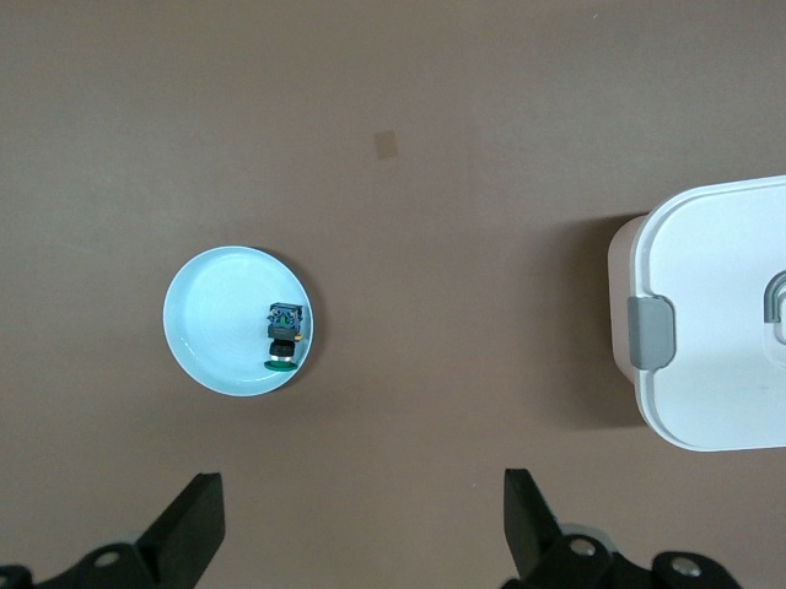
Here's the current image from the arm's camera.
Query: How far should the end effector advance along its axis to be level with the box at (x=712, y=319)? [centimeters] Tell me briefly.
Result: Roughly 24.5 centimetres ahead of the tips.
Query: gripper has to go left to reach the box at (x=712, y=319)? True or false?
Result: false
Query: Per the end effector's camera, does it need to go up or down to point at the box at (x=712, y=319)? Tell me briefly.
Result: Up from the camera's view.
